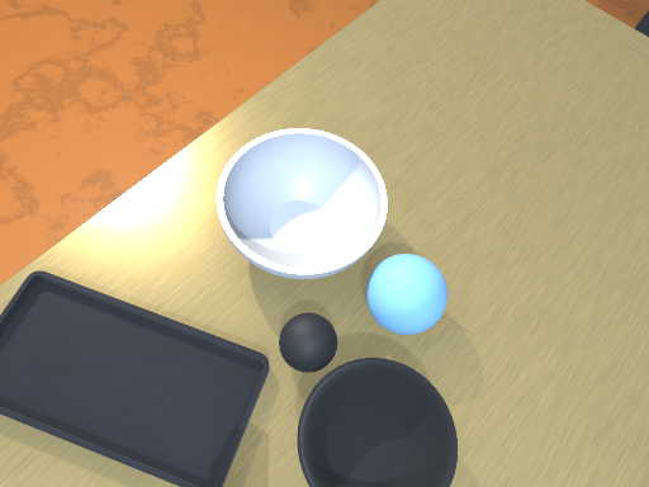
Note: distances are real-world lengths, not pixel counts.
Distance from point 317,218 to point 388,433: 0.169 metres
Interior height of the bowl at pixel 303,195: 0.045 metres
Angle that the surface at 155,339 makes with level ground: 0 degrees
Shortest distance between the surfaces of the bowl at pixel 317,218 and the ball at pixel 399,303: 0.012 metres
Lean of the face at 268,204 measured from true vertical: 54 degrees
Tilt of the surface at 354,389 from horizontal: 53 degrees
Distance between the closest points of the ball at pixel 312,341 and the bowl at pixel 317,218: 0.023 metres
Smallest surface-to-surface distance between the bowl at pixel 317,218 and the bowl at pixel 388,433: 0.060 metres
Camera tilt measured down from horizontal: 63 degrees
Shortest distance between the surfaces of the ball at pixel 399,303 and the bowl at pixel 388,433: 0.026 metres
